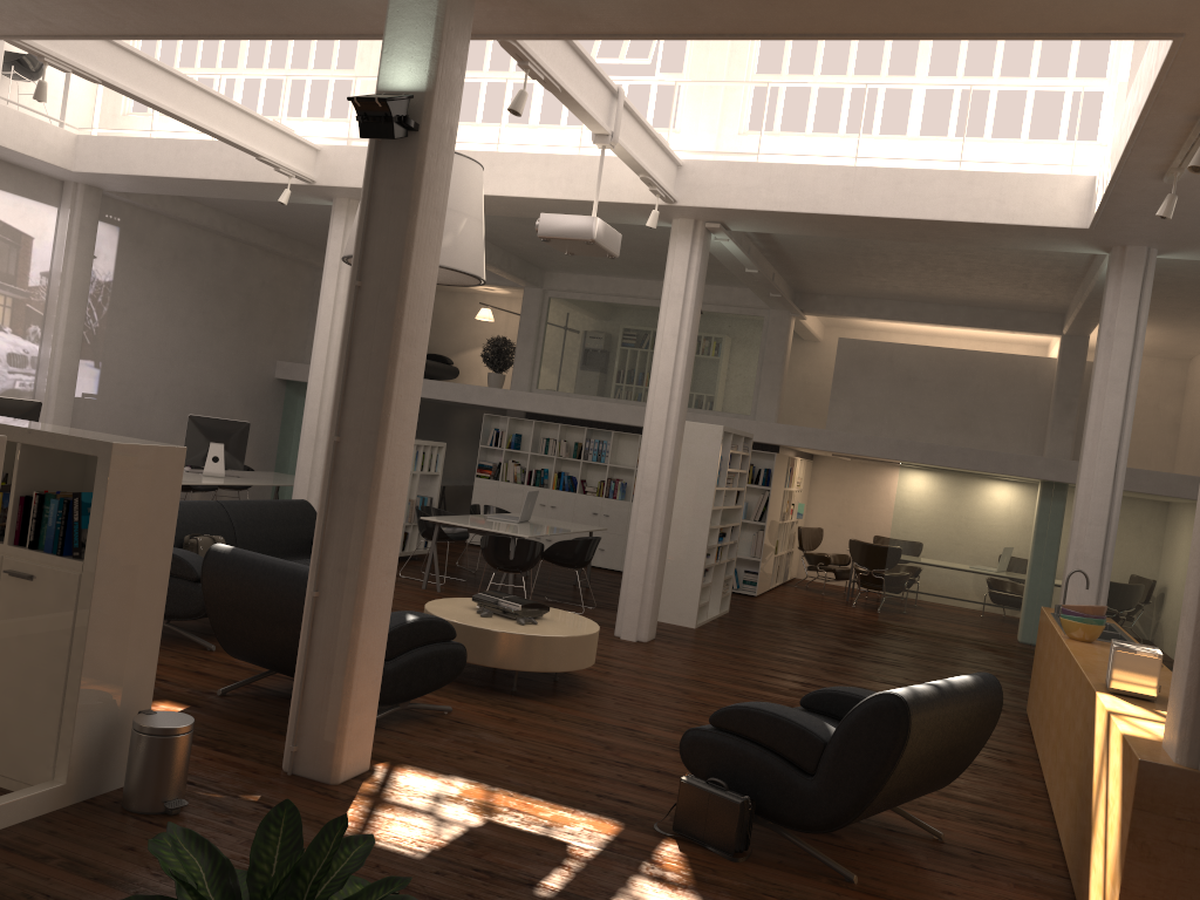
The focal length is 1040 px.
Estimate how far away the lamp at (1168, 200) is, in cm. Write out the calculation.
Endpoints: (1179, 173), (1157, 217)
Real span ≈ 37.7 cm
Span in the image = sqrt((1179 - 1157)^2 + (217 - 173)^2) = 49 px
Depth = focal length * real span / span in the image = 1040 * 37.7 / 49 = 800.2 cm
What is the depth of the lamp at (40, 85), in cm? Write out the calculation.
Endpoints: (45, 63), (34, 100)
Real span ≈ 34.9 cm
Span in the image = sqrt((45 - 34)^2 + (100 - 63)^2) = 39 px
Depth = focal length * real span / span in the image = 1040 * 34.9 / 39 = 930.7 cm
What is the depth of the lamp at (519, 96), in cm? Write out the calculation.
Endpoints: (528, 72), (508, 112)
Real span ≈ 33.4 cm
Span in the image = sqrt((528 - 508)^2 + (112 - 72)^2) = 45 px
Depth = focal length * real span / span in the image = 1040 * 33.4 / 45 = 771.9 cm
